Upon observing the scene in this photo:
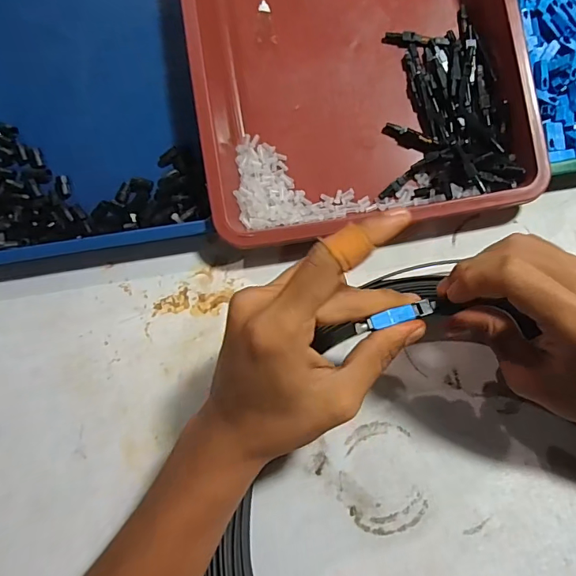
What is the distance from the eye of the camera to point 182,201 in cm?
40.0

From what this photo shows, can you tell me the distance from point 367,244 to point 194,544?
173 millimetres

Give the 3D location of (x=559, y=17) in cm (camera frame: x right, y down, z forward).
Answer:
(24.0, -24.1, 34.7)

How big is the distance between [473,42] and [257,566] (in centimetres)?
42.8

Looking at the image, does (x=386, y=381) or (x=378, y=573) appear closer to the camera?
(x=378, y=573)

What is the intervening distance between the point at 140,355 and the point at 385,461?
7.78 inches

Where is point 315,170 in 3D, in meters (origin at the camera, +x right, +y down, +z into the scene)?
(0.027, -0.106, 0.394)

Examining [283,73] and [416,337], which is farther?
[283,73]

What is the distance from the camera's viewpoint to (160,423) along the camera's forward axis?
1.142 ft

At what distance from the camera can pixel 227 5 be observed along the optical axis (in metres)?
0.40

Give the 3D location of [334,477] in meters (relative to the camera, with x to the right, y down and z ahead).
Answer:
(0.034, 0.122, 0.308)

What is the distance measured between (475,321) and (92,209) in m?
0.33

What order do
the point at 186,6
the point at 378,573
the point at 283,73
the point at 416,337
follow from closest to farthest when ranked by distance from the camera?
the point at 416,337, the point at 378,573, the point at 186,6, the point at 283,73

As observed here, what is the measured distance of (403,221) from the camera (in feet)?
0.67

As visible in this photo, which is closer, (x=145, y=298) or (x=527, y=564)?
(x=527, y=564)

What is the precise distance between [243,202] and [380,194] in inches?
4.56

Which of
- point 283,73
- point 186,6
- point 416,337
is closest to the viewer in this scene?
point 416,337

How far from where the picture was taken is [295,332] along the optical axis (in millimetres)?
206

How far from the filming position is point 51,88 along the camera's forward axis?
424 millimetres

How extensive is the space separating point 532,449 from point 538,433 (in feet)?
0.04

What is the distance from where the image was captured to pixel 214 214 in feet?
1.16

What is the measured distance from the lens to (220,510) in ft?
0.83

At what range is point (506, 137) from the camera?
347 millimetres
